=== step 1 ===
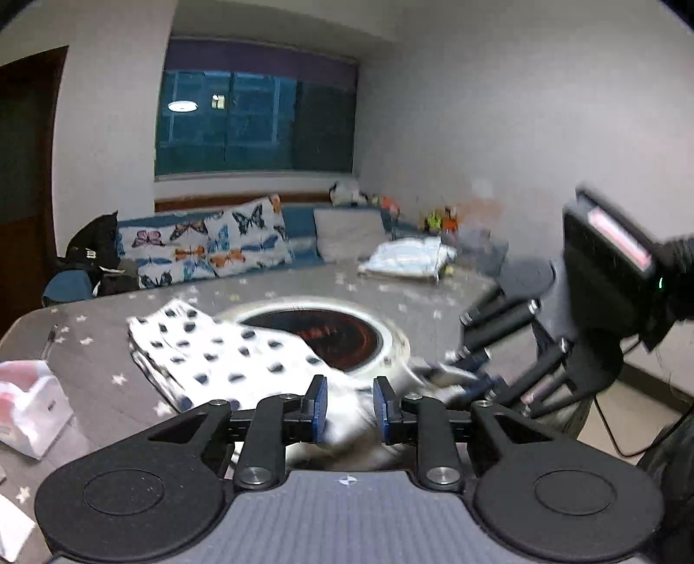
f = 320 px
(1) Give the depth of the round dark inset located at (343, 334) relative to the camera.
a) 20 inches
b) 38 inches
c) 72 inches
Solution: a
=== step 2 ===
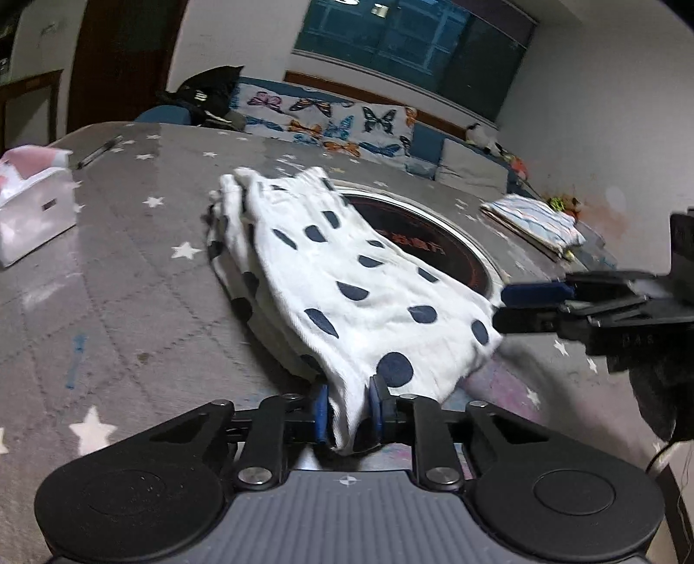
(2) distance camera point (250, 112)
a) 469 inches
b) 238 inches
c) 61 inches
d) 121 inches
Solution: c
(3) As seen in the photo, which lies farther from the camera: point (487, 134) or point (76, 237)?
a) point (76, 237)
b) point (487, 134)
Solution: b
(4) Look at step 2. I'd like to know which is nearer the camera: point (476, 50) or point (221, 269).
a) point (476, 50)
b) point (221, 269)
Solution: b
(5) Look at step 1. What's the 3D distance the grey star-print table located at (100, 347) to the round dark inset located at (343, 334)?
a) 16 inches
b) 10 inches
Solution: a
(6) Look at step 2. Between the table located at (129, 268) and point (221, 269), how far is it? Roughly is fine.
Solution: 3 inches
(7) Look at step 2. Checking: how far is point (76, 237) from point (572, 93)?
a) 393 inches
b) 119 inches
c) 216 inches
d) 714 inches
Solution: b
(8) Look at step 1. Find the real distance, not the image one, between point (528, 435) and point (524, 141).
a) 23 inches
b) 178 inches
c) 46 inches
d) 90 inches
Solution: d
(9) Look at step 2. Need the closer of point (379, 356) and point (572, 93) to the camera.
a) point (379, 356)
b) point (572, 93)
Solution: a
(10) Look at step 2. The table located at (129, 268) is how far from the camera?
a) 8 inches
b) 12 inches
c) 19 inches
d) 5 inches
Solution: a
